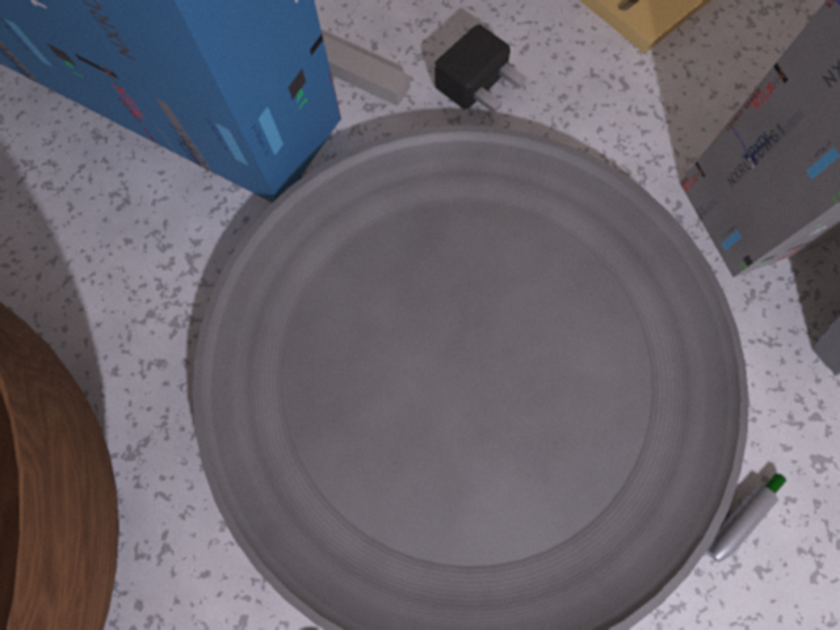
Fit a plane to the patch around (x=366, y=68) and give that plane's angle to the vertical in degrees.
90 degrees
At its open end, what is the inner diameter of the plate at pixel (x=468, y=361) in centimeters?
25 cm
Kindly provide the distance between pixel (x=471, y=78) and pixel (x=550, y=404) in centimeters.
18 cm
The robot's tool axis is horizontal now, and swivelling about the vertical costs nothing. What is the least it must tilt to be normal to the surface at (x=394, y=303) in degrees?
90 degrees
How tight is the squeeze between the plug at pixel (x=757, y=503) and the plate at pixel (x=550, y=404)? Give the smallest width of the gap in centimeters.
1 cm
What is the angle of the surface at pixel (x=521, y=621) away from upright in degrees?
69 degrees
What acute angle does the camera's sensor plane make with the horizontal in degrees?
17 degrees
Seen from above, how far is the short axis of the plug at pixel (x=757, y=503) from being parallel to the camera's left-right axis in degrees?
49 degrees
